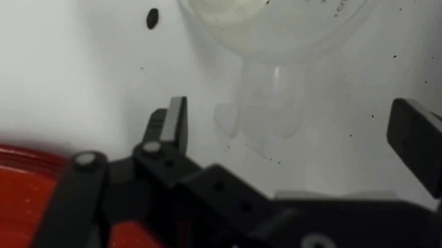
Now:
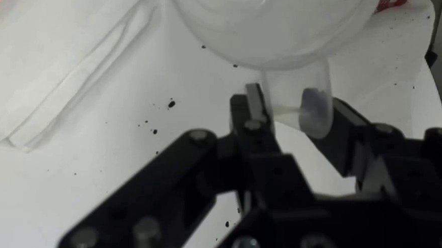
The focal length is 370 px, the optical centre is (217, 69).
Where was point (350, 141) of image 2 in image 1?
on the gripper
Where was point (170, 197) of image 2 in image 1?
on the gripper
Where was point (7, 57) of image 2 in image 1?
out of view
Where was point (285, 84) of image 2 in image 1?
moved
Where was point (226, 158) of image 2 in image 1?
on the gripper
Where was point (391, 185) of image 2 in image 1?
on the gripper
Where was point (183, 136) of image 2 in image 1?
on the gripper
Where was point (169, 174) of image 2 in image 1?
on the gripper
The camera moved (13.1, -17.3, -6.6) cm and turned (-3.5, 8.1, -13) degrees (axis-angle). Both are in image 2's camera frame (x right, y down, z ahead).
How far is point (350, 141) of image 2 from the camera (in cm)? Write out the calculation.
Match in image 1: it moves with the camera, so can't triangulate
Estimated depth ≈ 13.1 cm
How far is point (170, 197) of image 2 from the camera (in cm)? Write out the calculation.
Match in image 1: it moves with the camera, so can't triangulate
Estimated depth ≈ 9.6 cm
